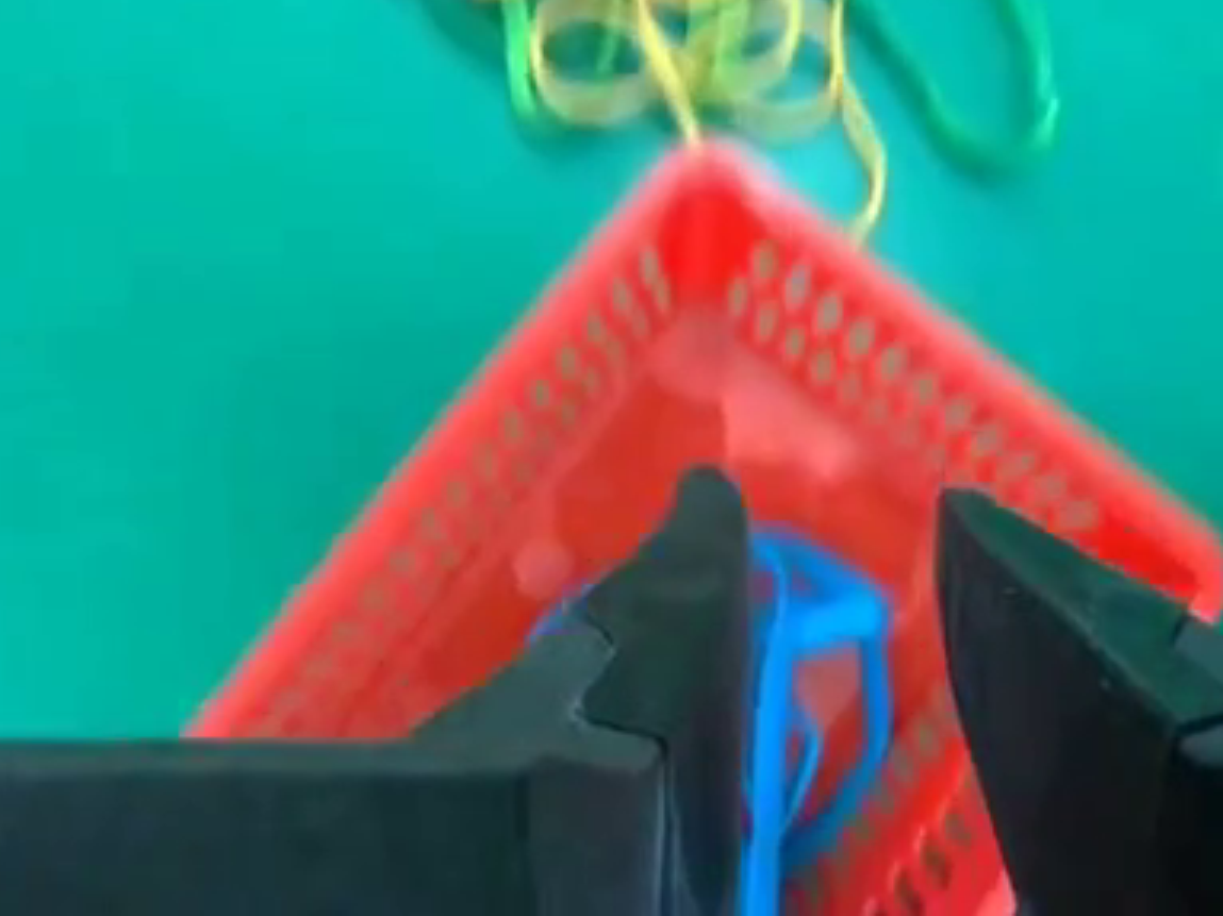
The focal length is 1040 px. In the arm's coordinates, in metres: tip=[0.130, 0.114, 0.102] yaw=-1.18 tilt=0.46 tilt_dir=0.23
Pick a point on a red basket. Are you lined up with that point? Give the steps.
Red basket: at (723, 346)
Going straight down, the gripper lands at: (761, 486)
Gap right in the picture: about -0.008 m
Gap up in the picture: about 0.028 m
Picture right, in the arm's axes = (cos(yaw), sin(yaw)) = (cos(-1.18), sin(-1.18)) = (0.381, -0.925)
Picture up, in the arm's axes = (-sin(yaw), cos(yaw)) = (0.925, 0.381)
Move = gap right * picture right + gap up * picture up = -0.008 * (0.381, -0.925) + 0.028 * (0.925, 0.381) = (0.023, 0.018) m
New position = tip + move = (0.130, 0.114) + (0.023, 0.018) = (0.153, 0.132) m
Distance to move = sqrt(0.023^2 + 0.018^2) = 0.029 m
Lined up (within 0.02 m)? 0.029 >= 0.02, so no
